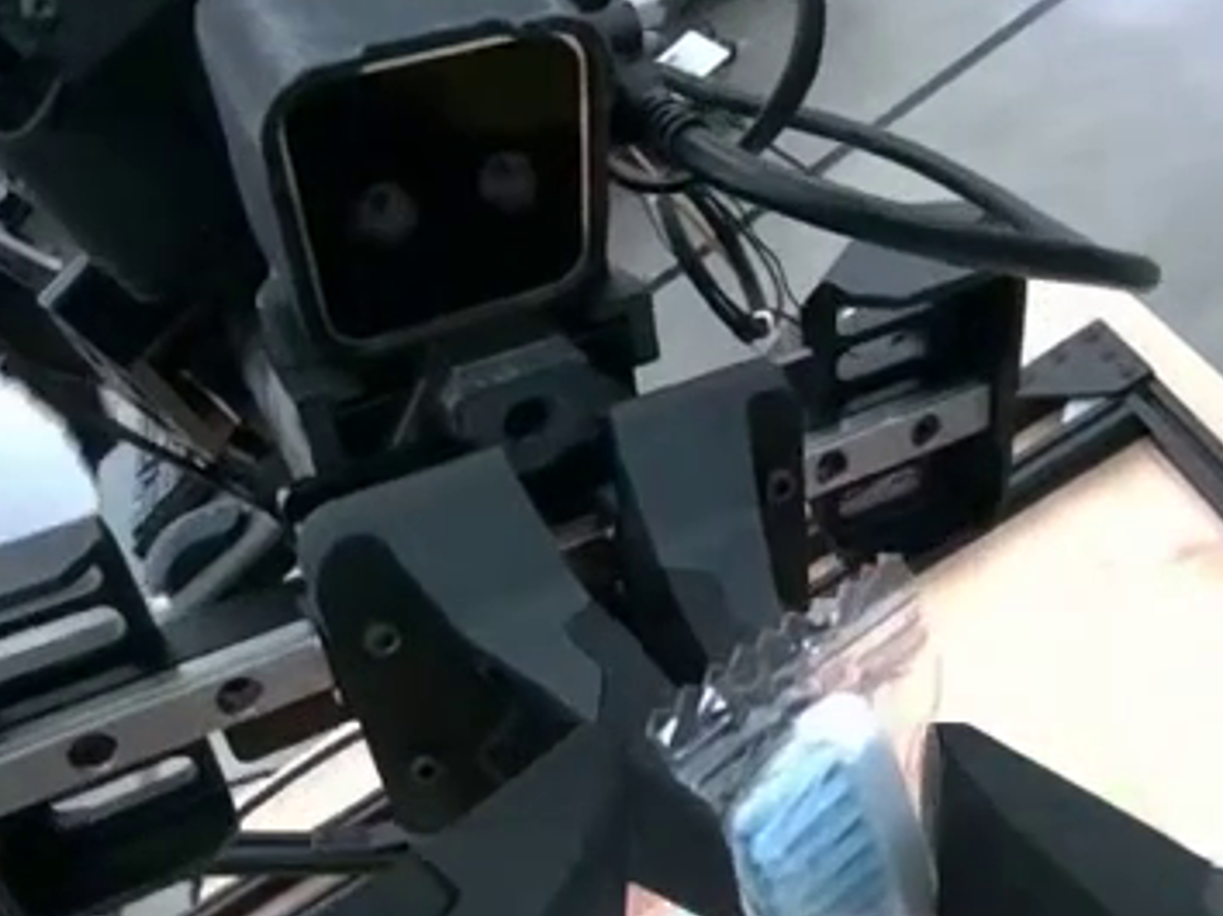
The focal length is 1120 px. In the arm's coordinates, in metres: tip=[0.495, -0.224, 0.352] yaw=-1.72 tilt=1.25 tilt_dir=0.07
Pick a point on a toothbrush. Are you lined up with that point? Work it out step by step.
Toothbrush: pixel (820, 827)
Going straight down, the gripper lands at: (779, 763)
Gap right in the picture ≈ 0.006 m
Gap up in the picture ≈ -0.014 m
Picture right, in the arm's axes = (cos(yaw), sin(yaw)) = (cos(-1.72), sin(-1.72)) = (-0.149, -0.989)
Picture up, in the arm's axes = (-sin(yaw), cos(yaw)) = (0.989, -0.149)
Move = gap right · picture right + gap up · picture up = 0.006 · (-0.149, -0.989) + (-0.014) · (0.989, -0.149) = (-0.015, -0.004) m
Target = tip + move = (0.495, -0.224) + (-0.015, -0.004) = (0.480, -0.228) m
Distance to move = √((-0.015)² + (-0.004)²) = 0.016 m
Lined up (within 0.02 m)? 0.016 < 0.02, so yes
